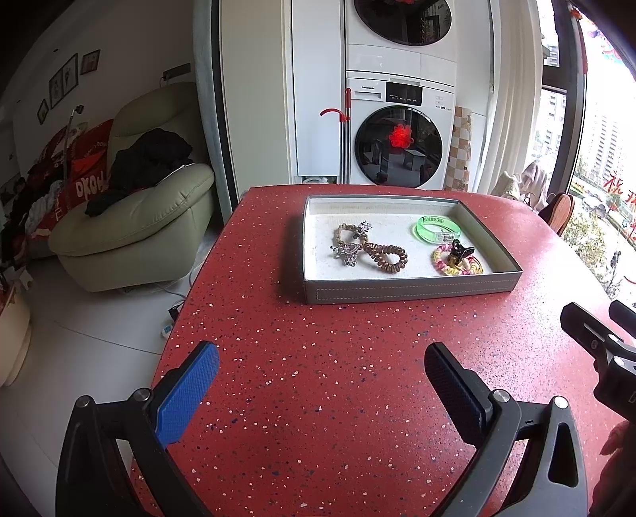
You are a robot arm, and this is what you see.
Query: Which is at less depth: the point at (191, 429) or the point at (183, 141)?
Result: the point at (191, 429)
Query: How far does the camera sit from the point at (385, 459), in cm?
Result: roughly 14.3 cm
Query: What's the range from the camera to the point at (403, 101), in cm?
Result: roughly 97.3 cm
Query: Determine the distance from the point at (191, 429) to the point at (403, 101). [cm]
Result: roughly 139.5 cm
